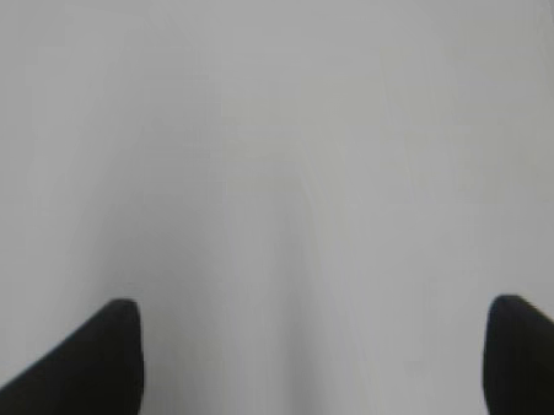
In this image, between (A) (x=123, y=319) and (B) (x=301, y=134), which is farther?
(B) (x=301, y=134)

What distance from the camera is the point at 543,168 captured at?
343 millimetres

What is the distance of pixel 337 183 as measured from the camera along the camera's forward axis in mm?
337

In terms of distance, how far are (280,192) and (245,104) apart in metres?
0.06

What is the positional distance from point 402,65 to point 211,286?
18.4 centimetres

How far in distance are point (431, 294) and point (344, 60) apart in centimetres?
15.7

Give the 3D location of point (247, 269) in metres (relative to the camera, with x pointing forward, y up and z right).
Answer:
(0.314, -0.032, -0.015)

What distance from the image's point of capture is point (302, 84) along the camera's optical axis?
0.37 metres

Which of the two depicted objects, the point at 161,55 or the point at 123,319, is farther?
the point at 161,55

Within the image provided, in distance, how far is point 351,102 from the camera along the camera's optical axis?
363 mm

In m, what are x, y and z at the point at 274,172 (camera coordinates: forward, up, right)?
(0.340, 0.020, -0.001)

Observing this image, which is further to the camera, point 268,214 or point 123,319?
point 268,214

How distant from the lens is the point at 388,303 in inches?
12.08

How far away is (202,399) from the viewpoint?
0.944 feet

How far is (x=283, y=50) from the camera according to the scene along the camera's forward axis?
38.0 cm

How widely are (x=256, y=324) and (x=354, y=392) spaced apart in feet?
0.18

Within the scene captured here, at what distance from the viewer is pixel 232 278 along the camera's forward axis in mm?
312

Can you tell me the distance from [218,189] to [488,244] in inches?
5.86

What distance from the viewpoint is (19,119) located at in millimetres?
355

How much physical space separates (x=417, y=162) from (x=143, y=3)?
0.21 meters

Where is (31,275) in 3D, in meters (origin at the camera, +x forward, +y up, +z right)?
(0.314, -0.034, -0.123)
